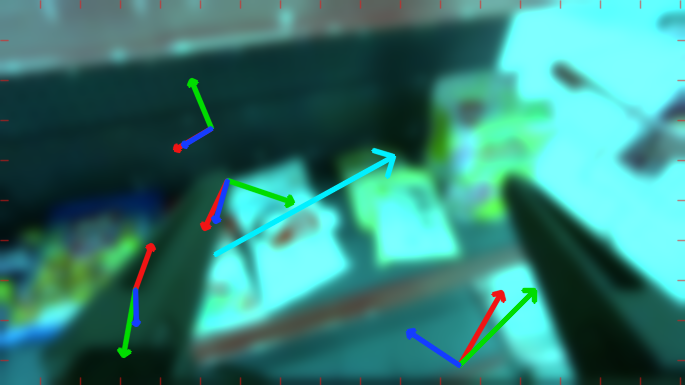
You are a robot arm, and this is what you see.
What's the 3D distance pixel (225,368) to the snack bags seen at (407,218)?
56.2 cm

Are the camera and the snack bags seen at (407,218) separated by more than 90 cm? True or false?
false

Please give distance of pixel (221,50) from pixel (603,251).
53.8 cm

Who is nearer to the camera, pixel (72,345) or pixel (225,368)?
pixel (72,345)

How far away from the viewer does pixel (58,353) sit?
6.3 cm

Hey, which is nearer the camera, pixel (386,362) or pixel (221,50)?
pixel (221,50)

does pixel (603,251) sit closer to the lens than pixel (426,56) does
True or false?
true

